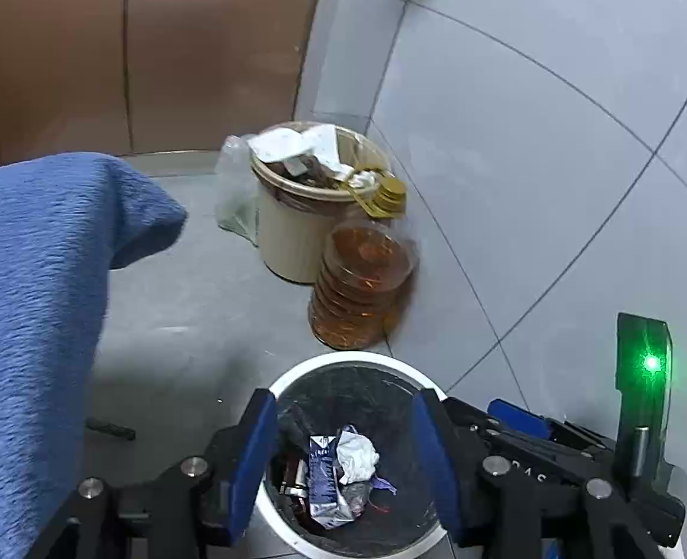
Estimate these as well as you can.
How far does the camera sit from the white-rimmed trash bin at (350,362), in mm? Approximately 411 millimetres.
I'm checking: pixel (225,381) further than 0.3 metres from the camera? Yes.
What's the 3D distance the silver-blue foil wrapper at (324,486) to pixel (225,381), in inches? Approximately 11.3 inches.
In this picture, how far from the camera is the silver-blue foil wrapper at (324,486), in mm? Approximately 424 millimetres.
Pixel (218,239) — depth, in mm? Approximately 842 millimetres.
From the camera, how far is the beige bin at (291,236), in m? Approximately 0.680 metres.
